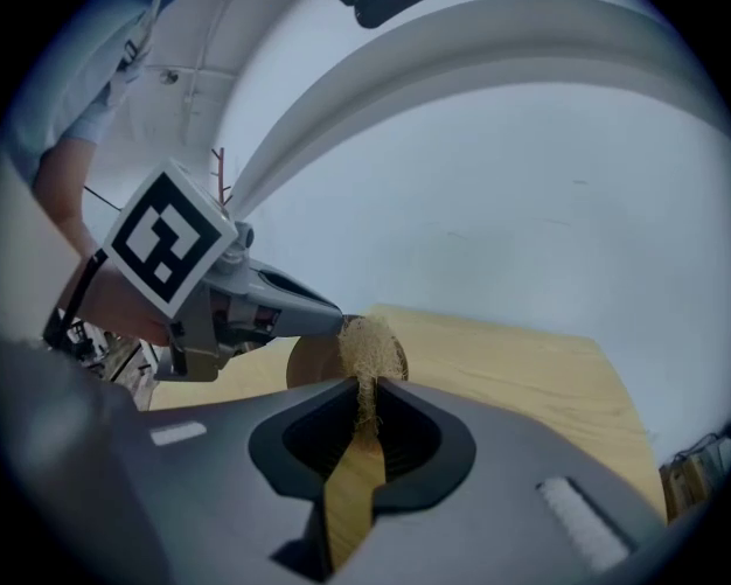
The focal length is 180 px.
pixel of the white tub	not in view
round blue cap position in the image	not in view
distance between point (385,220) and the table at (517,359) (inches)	17.8
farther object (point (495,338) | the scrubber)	point (495,338)
